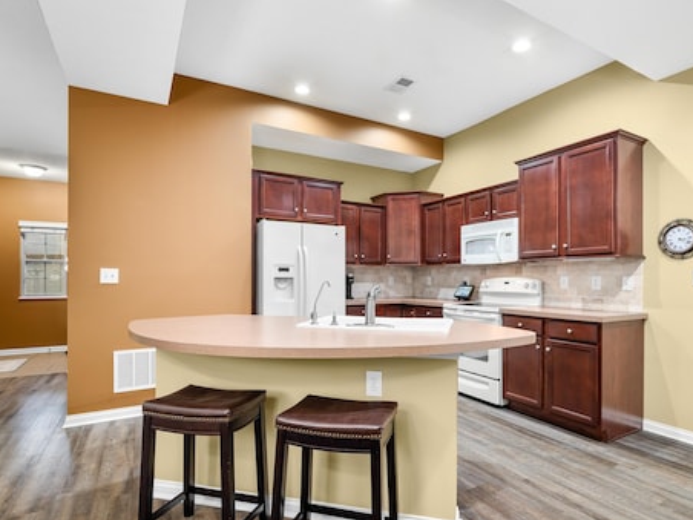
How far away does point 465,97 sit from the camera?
167 inches

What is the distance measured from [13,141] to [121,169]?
2.71m

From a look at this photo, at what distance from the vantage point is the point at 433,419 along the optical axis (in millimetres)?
1898

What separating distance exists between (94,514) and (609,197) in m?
3.87

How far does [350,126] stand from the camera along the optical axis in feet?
15.6

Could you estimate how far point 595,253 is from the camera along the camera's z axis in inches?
126

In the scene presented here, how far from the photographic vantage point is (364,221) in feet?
17.8

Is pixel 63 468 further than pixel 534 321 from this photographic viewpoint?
No

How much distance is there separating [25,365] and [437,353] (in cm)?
657

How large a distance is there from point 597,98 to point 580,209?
1.08 m

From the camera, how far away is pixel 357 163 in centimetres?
566

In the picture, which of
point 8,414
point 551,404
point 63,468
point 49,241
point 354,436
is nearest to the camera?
point 354,436

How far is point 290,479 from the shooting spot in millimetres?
2088

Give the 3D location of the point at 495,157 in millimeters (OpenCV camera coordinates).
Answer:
(1685, -1142, 4665)

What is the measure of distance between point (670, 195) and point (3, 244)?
8604mm

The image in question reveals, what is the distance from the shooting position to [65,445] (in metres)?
3.13

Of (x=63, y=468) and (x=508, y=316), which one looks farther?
(x=508, y=316)

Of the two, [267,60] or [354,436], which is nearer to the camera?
[354,436]

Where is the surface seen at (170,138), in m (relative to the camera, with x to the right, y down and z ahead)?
(-1.52, -1.05, 3.89)

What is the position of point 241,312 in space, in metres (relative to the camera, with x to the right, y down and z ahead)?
(-0.98, 0.51, 4.13)

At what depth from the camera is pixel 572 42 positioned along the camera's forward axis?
3197 millimetres

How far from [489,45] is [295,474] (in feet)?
10.8

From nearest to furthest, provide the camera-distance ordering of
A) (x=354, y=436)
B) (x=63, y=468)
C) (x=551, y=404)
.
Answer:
(x=354, y=436) < (x=63, y=468) < (x=551, y=404)
